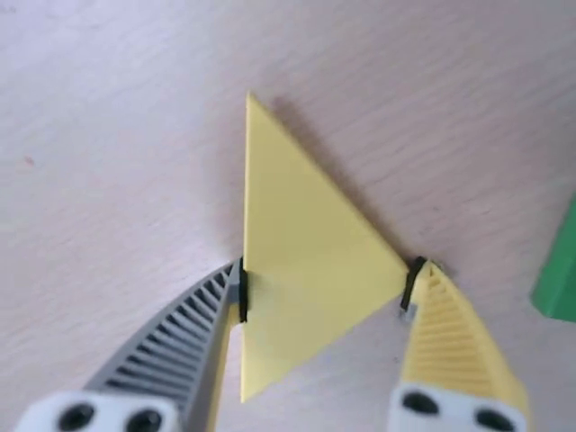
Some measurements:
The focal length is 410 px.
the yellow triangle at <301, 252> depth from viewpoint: 4.9 in
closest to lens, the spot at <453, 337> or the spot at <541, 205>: the spot at <453, 337>
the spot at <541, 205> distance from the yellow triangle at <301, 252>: 3.0 in
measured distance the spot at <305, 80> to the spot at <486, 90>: 2.0 in
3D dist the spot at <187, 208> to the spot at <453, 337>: 3.4 in
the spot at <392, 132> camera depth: 4.8 in
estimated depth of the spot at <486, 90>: 4.6 in
